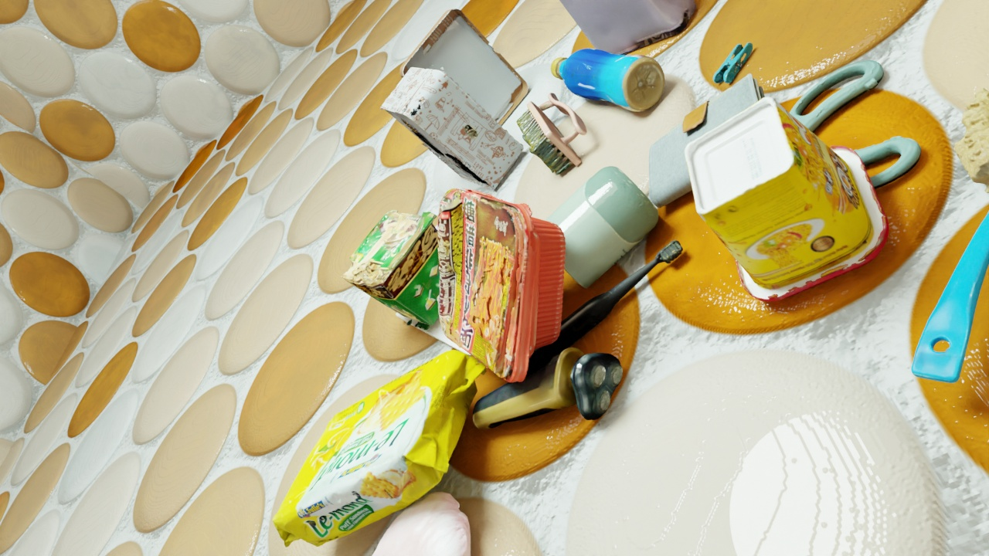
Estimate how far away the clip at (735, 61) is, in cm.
78.7
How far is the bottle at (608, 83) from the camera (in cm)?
92.7
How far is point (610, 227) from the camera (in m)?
0.696
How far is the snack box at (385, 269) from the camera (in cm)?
88.7
